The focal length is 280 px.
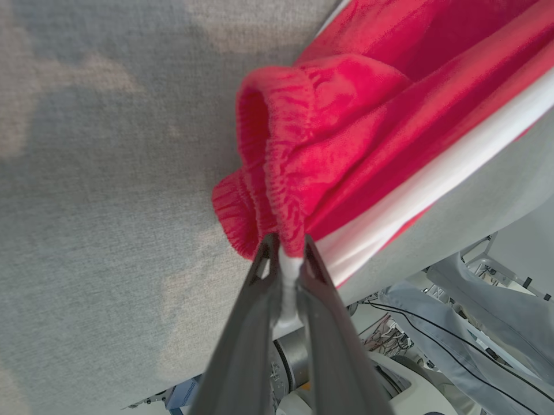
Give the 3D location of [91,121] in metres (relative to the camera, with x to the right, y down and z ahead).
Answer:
(-0.065, -0.030, 0.103)

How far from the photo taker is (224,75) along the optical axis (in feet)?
0.379

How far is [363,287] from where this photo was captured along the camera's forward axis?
286 mm

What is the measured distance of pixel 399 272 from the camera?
0.303 metres

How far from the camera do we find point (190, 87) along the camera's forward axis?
11.2 cm

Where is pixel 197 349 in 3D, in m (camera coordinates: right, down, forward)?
(-0.058, 0.102, 0.201)

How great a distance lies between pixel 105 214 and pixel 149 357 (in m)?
0.112

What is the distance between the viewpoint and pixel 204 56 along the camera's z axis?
0.110 m

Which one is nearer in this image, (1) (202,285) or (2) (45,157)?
(2) (45,157)

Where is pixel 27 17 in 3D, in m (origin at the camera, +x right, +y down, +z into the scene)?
(-0.073, -0.056, 0.084)

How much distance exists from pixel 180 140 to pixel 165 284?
3.12 inches

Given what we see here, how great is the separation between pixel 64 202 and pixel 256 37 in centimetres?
9.9

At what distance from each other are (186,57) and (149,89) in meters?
0.018

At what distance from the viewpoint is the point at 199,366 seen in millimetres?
216

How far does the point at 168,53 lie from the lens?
4.10 inches

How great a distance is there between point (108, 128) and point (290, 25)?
0.269 feet

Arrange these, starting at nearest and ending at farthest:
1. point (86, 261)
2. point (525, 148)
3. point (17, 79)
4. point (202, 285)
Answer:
point (17, 79), point (86, 261), point (202, 285), point (525, 148)

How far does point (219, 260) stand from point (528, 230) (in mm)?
1205

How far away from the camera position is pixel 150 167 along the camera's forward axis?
0.393ft

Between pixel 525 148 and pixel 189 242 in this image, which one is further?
pixel 525 148

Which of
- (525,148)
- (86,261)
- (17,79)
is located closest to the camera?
(17,79)

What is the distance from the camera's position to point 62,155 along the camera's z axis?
0.104m

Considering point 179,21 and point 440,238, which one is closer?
point 179,21
